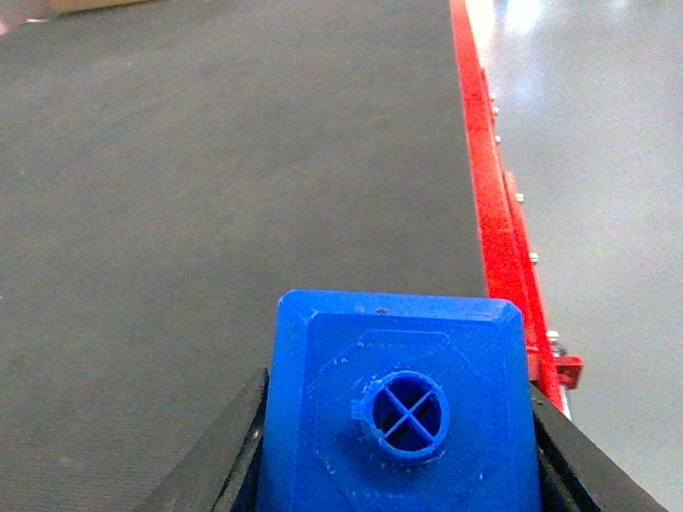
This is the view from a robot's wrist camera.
How far does the camera sit from the point at (327, 262) in inches?
The camera is 17.2 inches from the point at (327, 262).
Less than 40 inches between the lens and the grey conveyor belt located at (195, 179)? (yes/no)
yes
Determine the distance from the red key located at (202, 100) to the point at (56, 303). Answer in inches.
I can't spot any red key.
